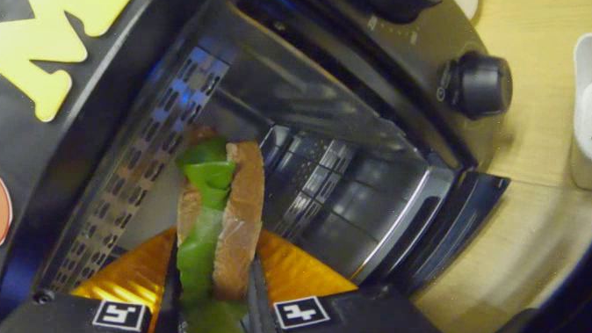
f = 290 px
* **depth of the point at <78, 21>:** 33.8 centimeters
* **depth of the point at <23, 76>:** 31.7 centimeters
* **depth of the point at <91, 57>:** 36.6 centimeters
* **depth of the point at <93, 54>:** 36.6 centimeters
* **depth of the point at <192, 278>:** 9.7 centimeters
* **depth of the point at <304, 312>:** 7.5 centimeters
